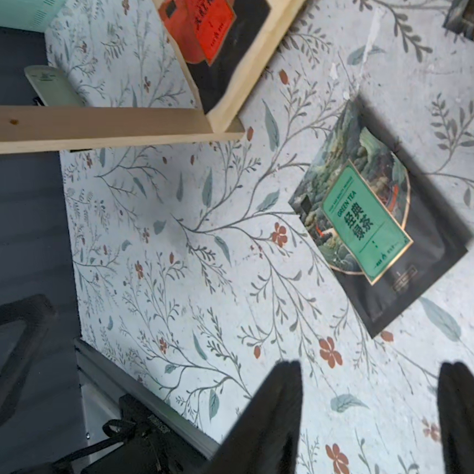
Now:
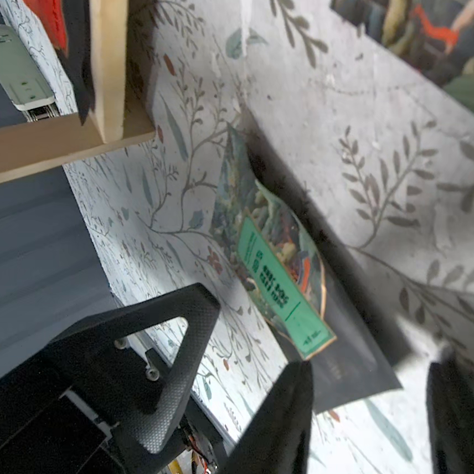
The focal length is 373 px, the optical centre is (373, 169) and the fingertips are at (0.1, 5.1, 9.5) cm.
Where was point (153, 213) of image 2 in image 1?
[206, 213]
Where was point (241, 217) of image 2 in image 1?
[339, 170]
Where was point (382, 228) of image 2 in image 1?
[456, 152]
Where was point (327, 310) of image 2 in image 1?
[408, 220]
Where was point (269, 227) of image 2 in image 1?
[368, 169]
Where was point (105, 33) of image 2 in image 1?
[266, 44]
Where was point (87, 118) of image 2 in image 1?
[212, 109]
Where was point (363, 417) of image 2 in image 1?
[418, 320]
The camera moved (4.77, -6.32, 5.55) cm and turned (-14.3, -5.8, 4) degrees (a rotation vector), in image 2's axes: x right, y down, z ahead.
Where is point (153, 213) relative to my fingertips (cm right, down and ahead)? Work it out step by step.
Same point in image 1: (206, 213)
Lens distortion: small
With the camera's turn undone = (206, 213) rotated by (14.3, 5.8, -4) degrees = (250, 129)
Disparity in x = 250 - 153 = 97 px
Pixels from centre = 250 - 373 = -123 px
Depth = (focal length × move right - pixels from centre × move ahead) / disparity = (373 × 4.77 - (-123) × 5.55) / 97 = (1779.21 - (-682.65)) / 97 = 2461.86 / 97 = 25.4 cm
Right of the camera ≈ -15.0 cm
Down from the camera ≈ 2.8 cm
From the fingertips = (right, down, depth) - fingertips = (-15.0, 2.8, 25.4) - (0.1, 5.1, 9.5) = (-15.1, -2.3, 15.9) cm
Between the fingers? no
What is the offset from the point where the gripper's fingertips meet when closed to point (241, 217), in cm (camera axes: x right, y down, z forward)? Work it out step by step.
Same point in image 1: (339, 170)
Lens distortion: small
With the camera's turn undone = (339, 170) rotated by (14.3, 5.8, -4) degrees = (373, 76)
Disparity in y = 76 - 217 = -141 px
Pixels from centre = 76 - 169 = -93 px
Depth = (focal length × move down - pixels from centre × move ahead) / disparity = (373 × (-6.32) - (-93) × 5.55) / (-141) = (-2357.36 - (-516.15)) / (-141) = -1841.21 / (-141) = 13.1 cm
Right of the camera = (x - centre x) × depth / focal length = (241 - 373) × 13.1 / 373 = -4.6 cm
Down from the camera = (y - centre y) × depth / focal length = (217 - 169) × 13.1 / 373 = 1.7 cm
From the fingertips = (right, down, depth) - fingertips = (-4.6, 1.7, 13.1) - (0.1, 5.1, 9.5) = (-4.7, -3.4, 3.6) cm
Between the fingers? no
